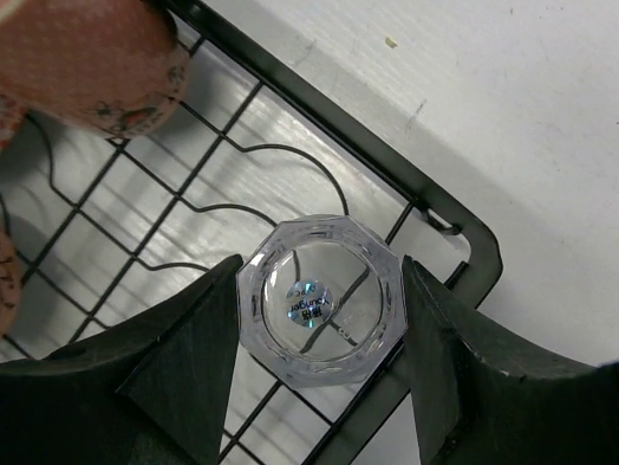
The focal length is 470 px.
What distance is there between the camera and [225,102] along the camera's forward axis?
24.2 centimetres

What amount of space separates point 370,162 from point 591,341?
5.54 inches

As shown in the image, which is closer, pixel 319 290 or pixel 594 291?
pixel 319 290

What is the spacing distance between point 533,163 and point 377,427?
146 millimetres

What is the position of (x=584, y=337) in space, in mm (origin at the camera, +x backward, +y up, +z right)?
(-221, -52, 135)

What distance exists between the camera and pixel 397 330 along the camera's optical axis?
0.458 feet

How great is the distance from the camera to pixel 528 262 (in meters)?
0.22

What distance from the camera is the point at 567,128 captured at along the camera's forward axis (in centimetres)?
21.9

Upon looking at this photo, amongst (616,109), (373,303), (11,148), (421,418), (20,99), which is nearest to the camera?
(421,418)

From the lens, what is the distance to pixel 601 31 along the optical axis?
0.21 metres

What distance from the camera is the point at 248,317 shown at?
0.458 feet

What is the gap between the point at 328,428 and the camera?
0.24 m

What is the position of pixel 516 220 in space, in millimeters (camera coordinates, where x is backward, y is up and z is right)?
(-224, 6, 103)

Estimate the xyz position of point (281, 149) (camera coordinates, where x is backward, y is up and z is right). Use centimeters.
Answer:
(-21.7, 3.9, -1.3)

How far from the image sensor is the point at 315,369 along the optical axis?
0.14 metres

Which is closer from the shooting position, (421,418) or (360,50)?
(421,418)

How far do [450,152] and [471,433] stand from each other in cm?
17.9

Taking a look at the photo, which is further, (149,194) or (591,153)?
(149,194)

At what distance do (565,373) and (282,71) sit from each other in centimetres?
15.4

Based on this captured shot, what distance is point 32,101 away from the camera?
0.558 feet

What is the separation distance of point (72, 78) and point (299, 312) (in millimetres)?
113

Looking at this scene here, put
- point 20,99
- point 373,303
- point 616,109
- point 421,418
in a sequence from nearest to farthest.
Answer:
point 421,418, point 373,303, point 20,99, point 616,109

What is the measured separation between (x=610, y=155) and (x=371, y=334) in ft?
0.54
